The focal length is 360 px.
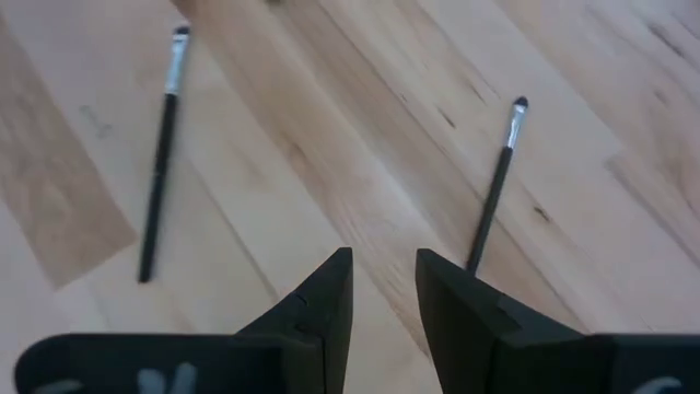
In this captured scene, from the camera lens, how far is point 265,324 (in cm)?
6.2

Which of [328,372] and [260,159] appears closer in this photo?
[328,372]

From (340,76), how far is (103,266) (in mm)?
167

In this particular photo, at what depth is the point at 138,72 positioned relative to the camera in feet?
0.679

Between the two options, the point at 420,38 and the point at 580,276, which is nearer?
the point at 580,276

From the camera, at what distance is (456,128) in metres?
0.212

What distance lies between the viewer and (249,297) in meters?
0.182

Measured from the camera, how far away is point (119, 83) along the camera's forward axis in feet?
0.671

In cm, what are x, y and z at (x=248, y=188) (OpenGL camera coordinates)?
(-5.6, 0.5, -19.5)

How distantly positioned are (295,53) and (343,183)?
8.7 centimetres

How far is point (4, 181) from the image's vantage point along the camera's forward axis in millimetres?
188

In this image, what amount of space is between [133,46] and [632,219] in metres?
0.312

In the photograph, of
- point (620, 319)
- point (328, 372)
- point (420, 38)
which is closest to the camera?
point (328, 372)

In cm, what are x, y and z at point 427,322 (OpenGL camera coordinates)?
(2.0, -3.3, -9.4)

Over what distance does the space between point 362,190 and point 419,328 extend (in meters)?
0.079

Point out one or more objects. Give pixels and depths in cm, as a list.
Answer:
- thin brush (494, 186): 20.3 cm

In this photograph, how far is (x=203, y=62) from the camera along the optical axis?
211mm

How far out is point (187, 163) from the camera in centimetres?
19.6
